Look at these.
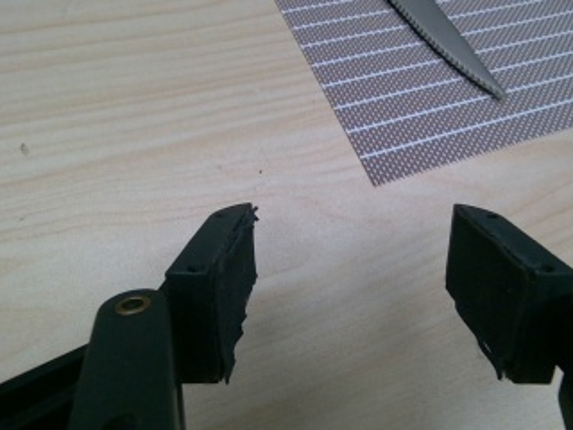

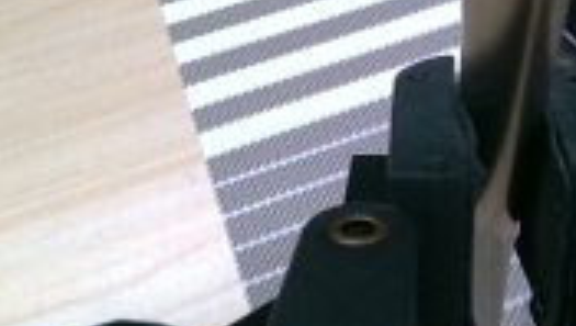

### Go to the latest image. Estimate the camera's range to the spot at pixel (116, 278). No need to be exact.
25 cm.

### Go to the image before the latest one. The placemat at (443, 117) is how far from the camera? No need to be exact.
15 cm.

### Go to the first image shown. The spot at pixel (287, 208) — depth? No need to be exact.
13 cm.

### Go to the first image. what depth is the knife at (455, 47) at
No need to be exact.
17 cm.

